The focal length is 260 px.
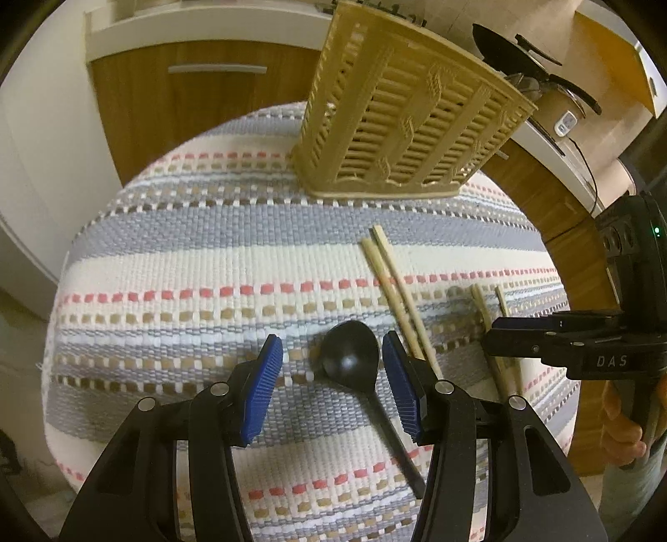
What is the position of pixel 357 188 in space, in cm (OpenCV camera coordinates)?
(2.0, -7.2, 20.1)

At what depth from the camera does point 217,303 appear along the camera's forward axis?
14.4 centimetres

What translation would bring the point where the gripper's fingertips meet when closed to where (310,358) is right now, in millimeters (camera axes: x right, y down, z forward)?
(-13, 14, 17)

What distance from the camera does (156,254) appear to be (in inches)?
5.62

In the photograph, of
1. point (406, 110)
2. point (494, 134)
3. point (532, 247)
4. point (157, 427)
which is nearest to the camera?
point (157, 427)

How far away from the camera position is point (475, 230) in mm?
247

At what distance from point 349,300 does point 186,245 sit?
118 mm

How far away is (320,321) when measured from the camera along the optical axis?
0.159 metres

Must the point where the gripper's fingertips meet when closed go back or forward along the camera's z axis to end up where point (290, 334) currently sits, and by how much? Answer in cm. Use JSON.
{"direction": "forward", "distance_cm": 2.0}

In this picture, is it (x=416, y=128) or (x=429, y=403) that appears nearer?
(x=429, y=403)

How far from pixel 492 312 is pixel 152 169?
1.088ft

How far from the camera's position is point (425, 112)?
0.440ft

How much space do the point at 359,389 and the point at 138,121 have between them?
0.483 metres

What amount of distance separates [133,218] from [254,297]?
115 mm

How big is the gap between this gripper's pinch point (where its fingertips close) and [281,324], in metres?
0.038

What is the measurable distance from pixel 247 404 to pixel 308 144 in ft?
0.588

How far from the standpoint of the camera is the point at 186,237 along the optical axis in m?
0.154

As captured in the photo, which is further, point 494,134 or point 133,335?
point 494,134

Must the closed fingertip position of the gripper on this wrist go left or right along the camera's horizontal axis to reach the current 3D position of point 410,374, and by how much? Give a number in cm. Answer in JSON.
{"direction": "right", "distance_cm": 2.9}

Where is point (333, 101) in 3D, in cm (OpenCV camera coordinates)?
(0.0, -10.7, 13.1)

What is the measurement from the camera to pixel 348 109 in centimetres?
12.7

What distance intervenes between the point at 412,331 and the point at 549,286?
0.272 m

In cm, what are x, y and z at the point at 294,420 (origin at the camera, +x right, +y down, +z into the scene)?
(-2.2, 8.2, 13.0)

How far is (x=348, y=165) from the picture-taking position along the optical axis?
0.175 metres

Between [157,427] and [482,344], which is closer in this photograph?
[157,427]

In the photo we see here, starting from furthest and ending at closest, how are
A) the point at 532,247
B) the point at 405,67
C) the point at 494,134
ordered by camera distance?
the point at 532,247 > the point at 494,134 > the point at 405,67

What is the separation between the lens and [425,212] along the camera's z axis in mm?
232
